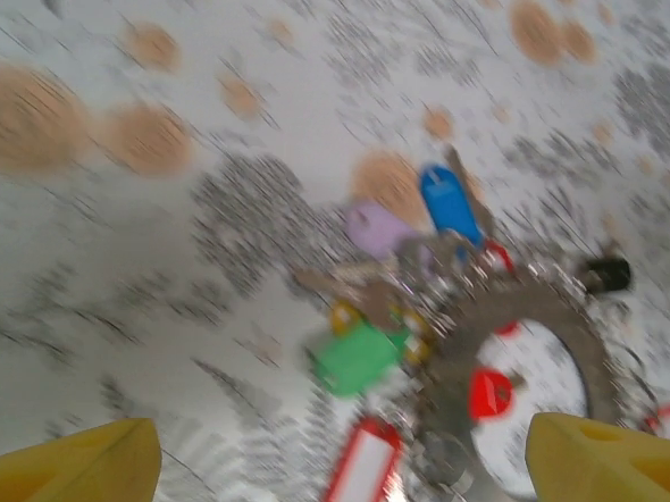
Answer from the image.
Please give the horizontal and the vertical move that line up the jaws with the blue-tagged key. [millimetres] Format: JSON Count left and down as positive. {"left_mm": -51, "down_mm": -13}
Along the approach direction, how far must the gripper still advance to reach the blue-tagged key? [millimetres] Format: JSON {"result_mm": 144}
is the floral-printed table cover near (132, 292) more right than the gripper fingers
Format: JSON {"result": false}
